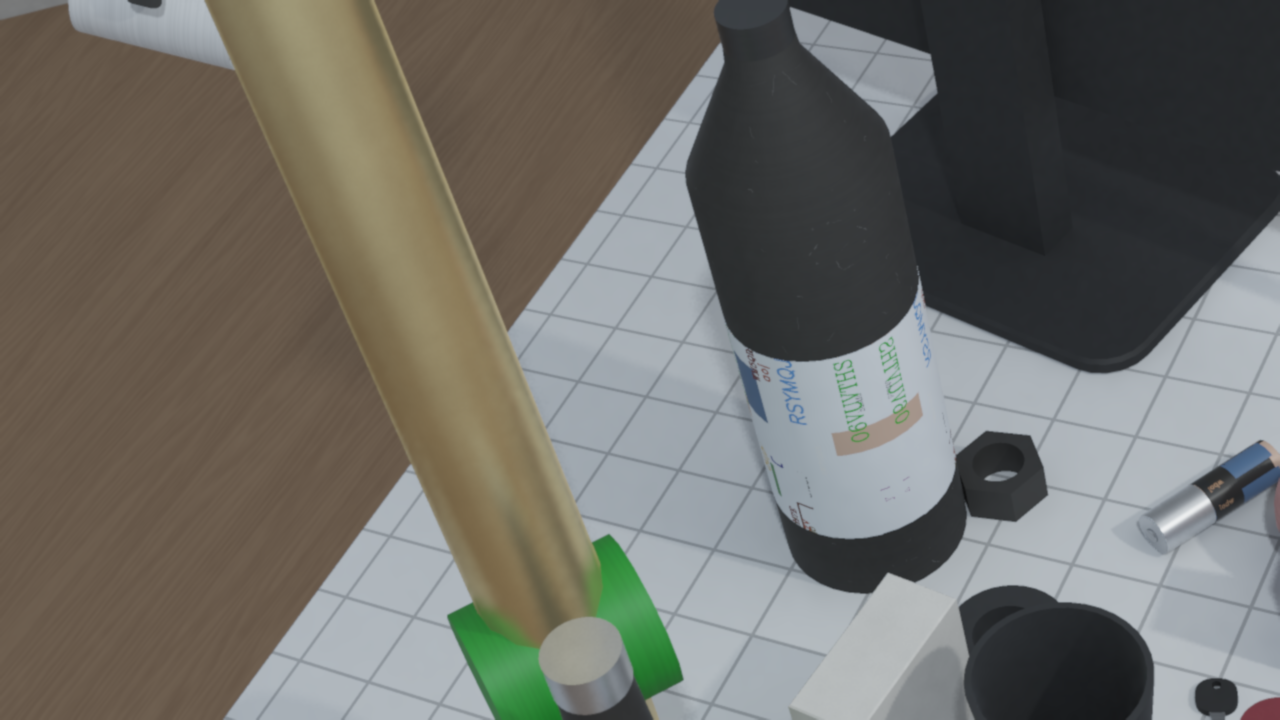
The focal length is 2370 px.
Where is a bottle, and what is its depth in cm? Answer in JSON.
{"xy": [824, 308], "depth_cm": 99.5}
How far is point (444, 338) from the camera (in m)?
0.823
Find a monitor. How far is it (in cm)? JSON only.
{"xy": [1122, 184], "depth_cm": 127.0}
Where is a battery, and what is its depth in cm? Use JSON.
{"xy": [1211, 497], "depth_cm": 108.9}
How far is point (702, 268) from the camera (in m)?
1.315
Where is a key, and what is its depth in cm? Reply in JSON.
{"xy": [1216, 698], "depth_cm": 102.8}
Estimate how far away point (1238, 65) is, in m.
1.092
